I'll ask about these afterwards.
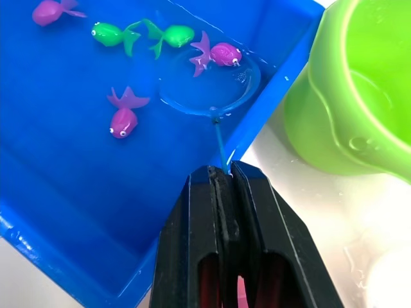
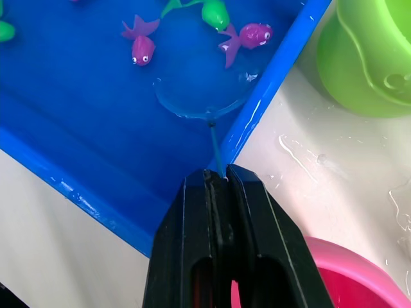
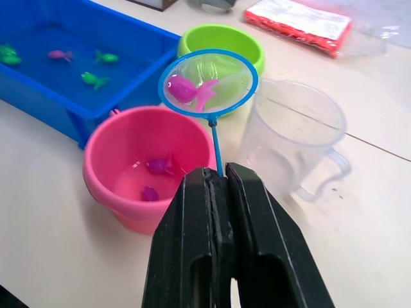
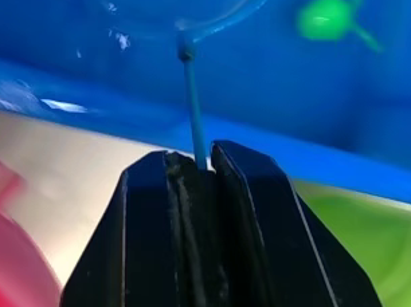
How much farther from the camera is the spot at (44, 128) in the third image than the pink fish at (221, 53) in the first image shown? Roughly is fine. 123 millimetres
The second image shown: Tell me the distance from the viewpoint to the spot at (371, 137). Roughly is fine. About 181 millimetres
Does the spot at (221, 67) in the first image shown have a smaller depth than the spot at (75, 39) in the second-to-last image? Yep
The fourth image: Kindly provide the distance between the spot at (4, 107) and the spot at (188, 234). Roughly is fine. About 63 millimetres
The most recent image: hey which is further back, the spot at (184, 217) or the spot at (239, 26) The spot at (239, 26)
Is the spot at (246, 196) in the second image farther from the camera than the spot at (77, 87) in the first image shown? Nope
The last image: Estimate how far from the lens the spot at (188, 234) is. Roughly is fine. About 70 millimetres
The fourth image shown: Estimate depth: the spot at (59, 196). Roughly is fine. About 168 millimetres
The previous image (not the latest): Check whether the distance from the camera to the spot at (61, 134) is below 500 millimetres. Yep
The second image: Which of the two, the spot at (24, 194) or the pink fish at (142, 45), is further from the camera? The spot at (24, 194)
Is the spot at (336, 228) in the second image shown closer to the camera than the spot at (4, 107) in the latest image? Nope
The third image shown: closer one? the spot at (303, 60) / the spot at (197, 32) The spot at (197, 32)
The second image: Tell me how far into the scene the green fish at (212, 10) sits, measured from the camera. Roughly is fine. About 177 millimetres
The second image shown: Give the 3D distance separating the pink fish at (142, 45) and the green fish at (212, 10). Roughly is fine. About 57 millimetres
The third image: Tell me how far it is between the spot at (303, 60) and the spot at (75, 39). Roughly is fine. About 416 millimetres
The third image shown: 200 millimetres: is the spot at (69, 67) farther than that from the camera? Yep
